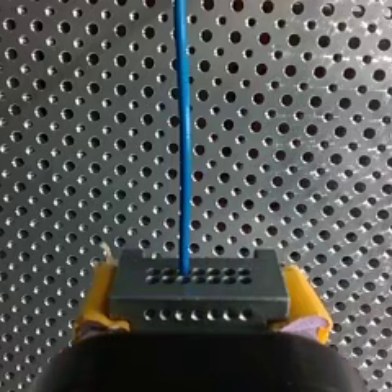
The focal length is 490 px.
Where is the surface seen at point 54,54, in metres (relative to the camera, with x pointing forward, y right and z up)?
(0.356, -0.101, 0.101)

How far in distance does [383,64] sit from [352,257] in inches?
5.67

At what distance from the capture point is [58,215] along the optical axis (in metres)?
0.392

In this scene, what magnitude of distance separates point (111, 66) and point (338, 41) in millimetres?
158

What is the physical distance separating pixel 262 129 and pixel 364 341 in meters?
0.197

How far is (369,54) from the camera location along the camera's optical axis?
339 millimetres

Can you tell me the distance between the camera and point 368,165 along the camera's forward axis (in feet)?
1.185

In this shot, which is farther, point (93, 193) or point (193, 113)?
point (93, 193)

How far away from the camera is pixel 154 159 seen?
0.373m

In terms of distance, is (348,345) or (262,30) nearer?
(262,30)

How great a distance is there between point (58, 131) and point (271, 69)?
0.164 meters

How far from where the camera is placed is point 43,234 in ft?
1.308

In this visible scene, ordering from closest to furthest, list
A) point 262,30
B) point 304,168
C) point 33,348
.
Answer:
1. point 262,30
2. point 304,168
3. point 33,348

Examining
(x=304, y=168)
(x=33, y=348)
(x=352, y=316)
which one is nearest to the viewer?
(x=304, y=168)

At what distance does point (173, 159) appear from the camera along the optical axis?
372 mm

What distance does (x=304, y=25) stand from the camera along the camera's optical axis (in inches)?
13.26

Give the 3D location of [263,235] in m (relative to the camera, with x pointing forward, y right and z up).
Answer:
(0.384, 0.053, -0.031)

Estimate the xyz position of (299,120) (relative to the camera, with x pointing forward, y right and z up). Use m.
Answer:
(0.356, 0.075, 0.055)

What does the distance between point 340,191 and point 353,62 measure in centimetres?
9.2

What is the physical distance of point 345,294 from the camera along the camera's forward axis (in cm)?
39.3

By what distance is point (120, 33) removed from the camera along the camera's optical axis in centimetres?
35.3

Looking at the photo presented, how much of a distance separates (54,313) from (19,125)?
0.161 m

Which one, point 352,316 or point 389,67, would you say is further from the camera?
point 352,316
